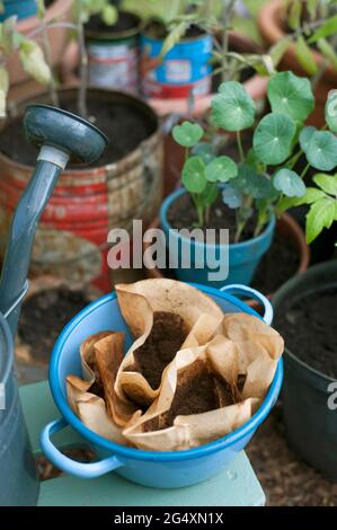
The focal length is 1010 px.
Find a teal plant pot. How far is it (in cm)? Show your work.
Location: (221, 253)
Opposite edges: (166, 240), (257, 264)
Size in the image = √((257 − 166)² + (264 − 240)²) = 94 px
Real size ≈ 12.4 cm
Depth = focal length × real size / size in the image = 1010 × 12.4 / 94 = 133.2 cm
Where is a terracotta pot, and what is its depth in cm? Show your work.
Location: (281, 228)
Opposite edges: (149, 262), (306, 243)
Size in the image = √((306 − 149)² + (262 − 243)²) = 158 px
Real size ≈ 23.6 cm
Depth = focal length × real size / size in the image = 1010 × 23.6 / 158 = 150.9 cm
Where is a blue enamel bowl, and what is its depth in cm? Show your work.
Location: (135, 457)
Opposite edges: (54, 398), (266, 414)
Size in the image = √((266 − 54)² + (414 − 398)²) = 213 px
Real size ≈ 21.0 cm
Depth = focal length × real size / size in the image = 1010 × 21.0 / 213 = 99.6 cm
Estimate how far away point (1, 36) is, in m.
1.267
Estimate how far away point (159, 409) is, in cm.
98.2
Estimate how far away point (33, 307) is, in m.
1.530
